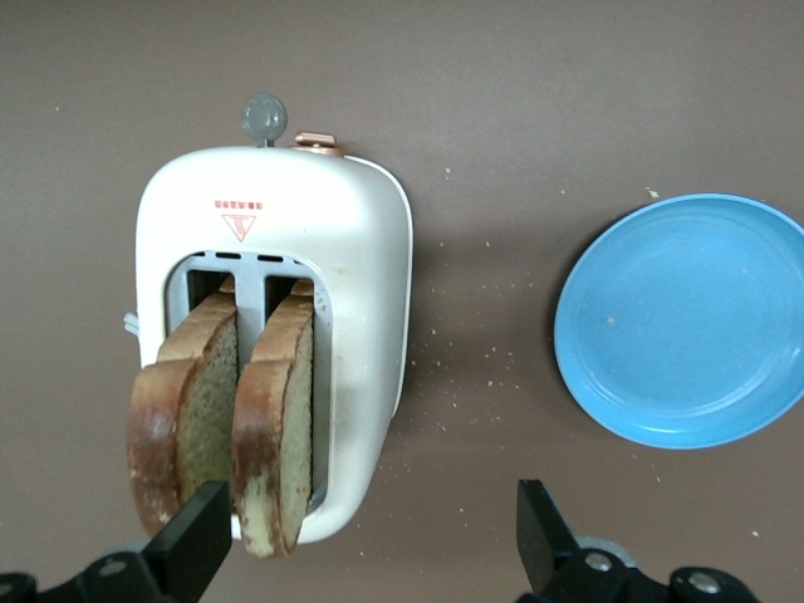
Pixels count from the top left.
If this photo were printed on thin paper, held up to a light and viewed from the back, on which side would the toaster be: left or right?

Right

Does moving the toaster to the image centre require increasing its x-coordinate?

Yes

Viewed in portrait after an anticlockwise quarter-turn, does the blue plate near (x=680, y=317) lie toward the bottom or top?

Top

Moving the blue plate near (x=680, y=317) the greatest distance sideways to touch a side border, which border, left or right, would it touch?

Left

